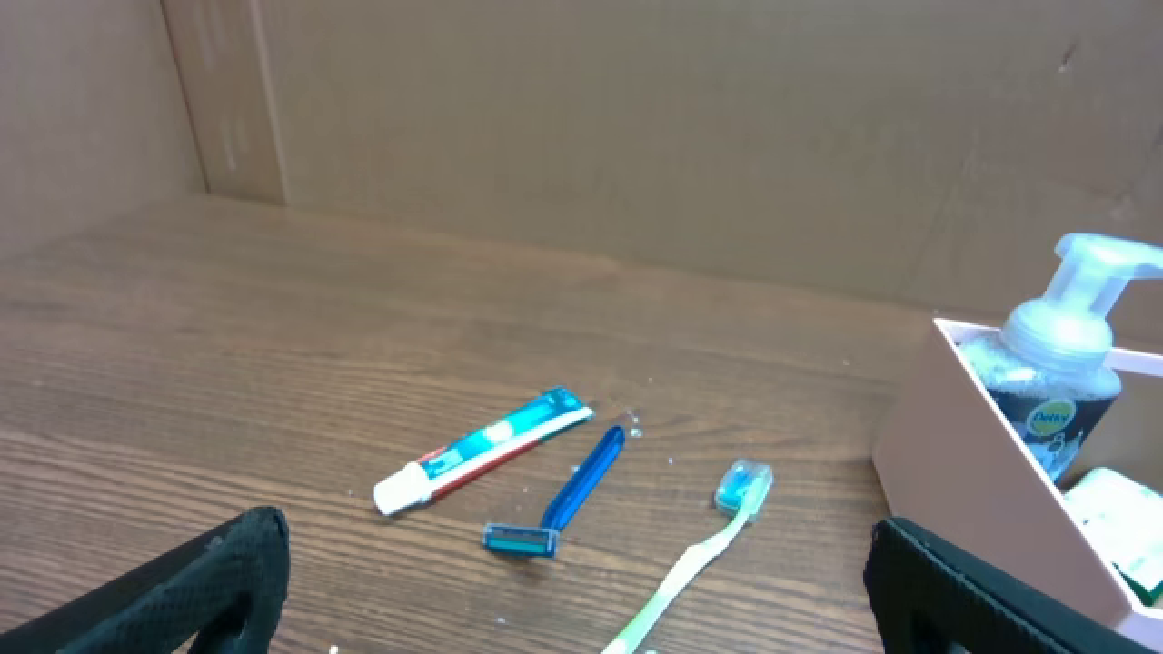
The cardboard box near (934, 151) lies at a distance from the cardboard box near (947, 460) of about 14 inches.
